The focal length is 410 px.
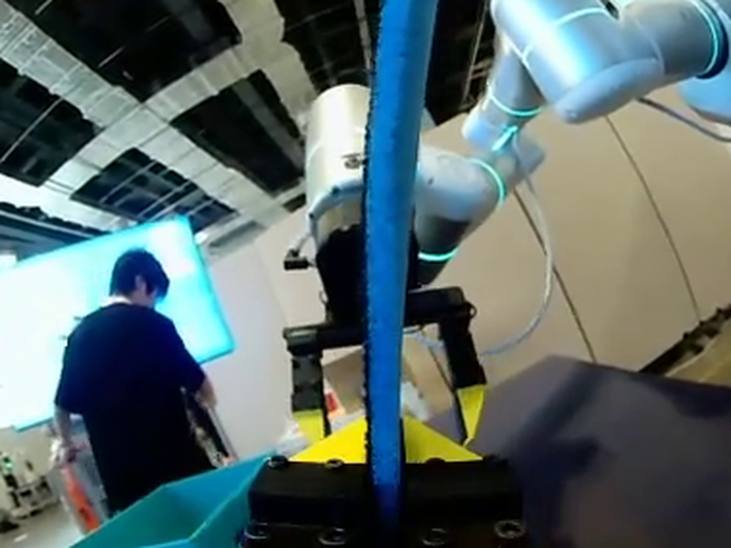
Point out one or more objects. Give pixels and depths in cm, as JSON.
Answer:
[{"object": "insole", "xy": [395, 177], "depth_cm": 6.6}]

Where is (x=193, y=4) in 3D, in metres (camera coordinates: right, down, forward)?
(-1.995, -3.005, 3.559)

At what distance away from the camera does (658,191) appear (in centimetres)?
197.3

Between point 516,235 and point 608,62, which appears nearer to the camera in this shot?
point 608,62

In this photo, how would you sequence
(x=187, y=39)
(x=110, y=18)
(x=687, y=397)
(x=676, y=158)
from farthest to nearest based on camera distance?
(x=187, y=39) > (x=110, y=18) > (x=676, y=158) > (x=687, y=397)

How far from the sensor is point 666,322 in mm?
1956

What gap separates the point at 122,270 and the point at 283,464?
5.385 ft

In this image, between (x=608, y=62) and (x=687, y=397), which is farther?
(x=687, y=397)

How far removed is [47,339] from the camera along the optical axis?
3.893ft

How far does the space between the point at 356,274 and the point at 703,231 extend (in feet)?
8.825

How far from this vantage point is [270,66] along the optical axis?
4.946 meters

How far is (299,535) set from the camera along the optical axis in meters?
0.070

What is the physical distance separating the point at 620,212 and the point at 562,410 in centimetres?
191.3

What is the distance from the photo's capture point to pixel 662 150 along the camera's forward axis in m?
1.961

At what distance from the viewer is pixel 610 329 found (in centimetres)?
202.6

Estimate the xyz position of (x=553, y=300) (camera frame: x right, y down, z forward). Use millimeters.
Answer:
(1029, 154, 2073)

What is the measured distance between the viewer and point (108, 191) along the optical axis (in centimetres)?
572.1

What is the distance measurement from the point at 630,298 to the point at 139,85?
5.576m
